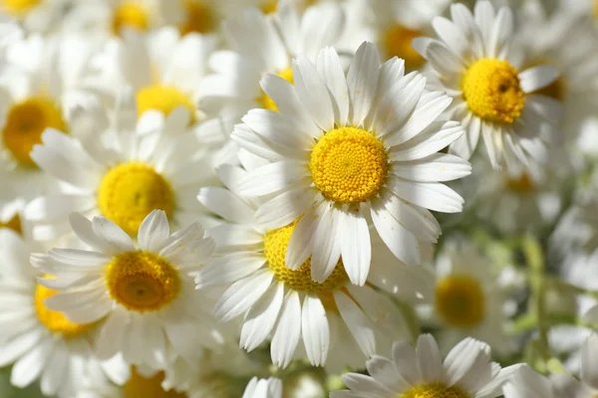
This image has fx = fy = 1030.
Of pixel x=415, y=231 and pixel x=47, y=233, the one farther from the camera is pixel x=47, y=233.
Straight-line distance, the daisy flower near x=352, y=160 to the yellow disc floret near x=302, y=272: 0.016 m.
A string stretched from pixel x=47, y=233 to pixel x=415, y=231 would measure 0.054 m.
Seen from the camera, pixel x=226, y=299 lies at a depth of 0.129 m.
The photo places the daisy flower near x=352, y=160 at a depth of 0.128 m.
